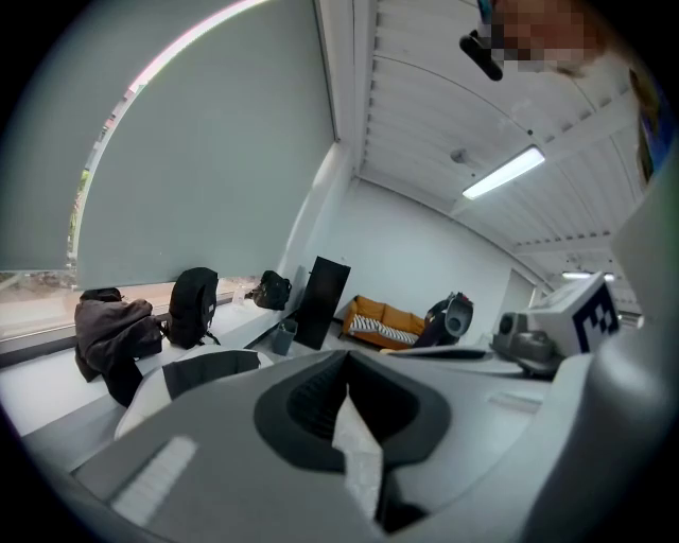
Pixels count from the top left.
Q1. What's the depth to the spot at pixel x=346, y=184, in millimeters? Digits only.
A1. 2511

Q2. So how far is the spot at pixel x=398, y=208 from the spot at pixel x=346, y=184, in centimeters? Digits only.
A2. 104.8

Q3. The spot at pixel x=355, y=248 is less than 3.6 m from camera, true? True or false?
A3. True

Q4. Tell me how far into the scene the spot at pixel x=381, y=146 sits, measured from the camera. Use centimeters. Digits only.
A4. 200.9

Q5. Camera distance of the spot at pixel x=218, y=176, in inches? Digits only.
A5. 24.3

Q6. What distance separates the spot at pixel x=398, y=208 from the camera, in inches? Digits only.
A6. 109.2

